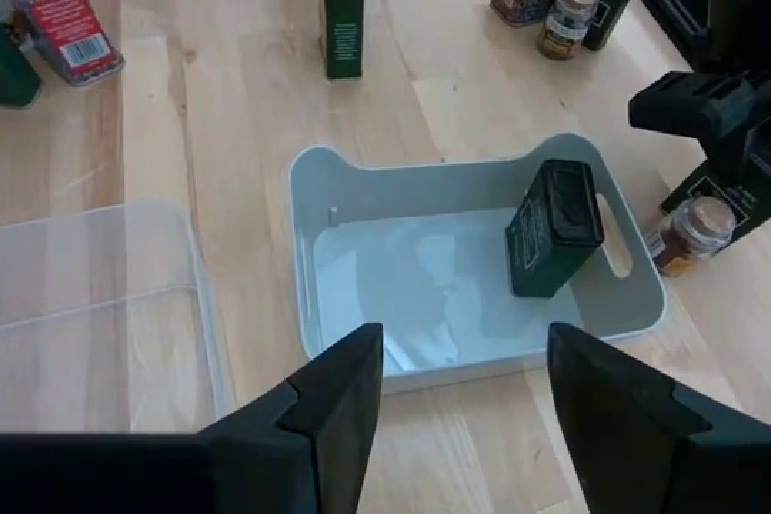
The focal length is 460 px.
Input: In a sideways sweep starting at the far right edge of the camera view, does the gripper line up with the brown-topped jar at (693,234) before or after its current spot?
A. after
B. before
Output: B. before
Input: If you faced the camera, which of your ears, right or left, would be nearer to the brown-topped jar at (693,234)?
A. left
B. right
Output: A. left
